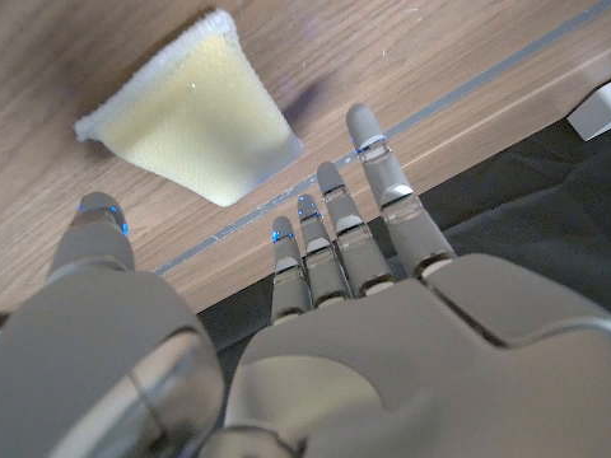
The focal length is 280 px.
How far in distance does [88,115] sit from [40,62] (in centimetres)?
2.4

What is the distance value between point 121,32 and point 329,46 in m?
0.094

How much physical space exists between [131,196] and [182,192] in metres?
0.033

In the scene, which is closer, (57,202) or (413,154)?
(57,202)

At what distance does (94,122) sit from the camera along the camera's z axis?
0.118 meters

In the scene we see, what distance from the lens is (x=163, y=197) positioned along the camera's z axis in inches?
7.75

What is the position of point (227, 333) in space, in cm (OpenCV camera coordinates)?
(-15.8, 19.4, 55.6)

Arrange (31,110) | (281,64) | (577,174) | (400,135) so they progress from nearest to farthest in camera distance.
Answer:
(31,110)
(281,64)
(400,135)
(577,174)

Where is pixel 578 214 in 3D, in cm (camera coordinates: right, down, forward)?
(38.6, -1.8, 42.2)

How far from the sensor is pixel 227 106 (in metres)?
0.133

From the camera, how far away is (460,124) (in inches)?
12.08

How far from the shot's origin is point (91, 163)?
0.145 meters

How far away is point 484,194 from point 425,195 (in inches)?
3.31

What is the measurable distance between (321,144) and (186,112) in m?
0.120

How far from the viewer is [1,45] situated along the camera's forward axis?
9.0 cm

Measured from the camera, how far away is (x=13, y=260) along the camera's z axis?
18.5 centimetres

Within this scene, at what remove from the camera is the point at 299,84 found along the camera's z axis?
0.162m

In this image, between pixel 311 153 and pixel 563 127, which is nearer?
pixel 311 153

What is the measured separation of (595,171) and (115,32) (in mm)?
584

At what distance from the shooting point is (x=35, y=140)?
0.398 feet

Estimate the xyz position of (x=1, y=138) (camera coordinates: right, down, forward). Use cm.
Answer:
(-12.9, -3.5, 11.5)

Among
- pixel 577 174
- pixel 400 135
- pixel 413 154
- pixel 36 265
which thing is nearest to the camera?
pixel 36 265

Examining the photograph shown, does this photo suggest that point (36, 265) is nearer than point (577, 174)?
Yes
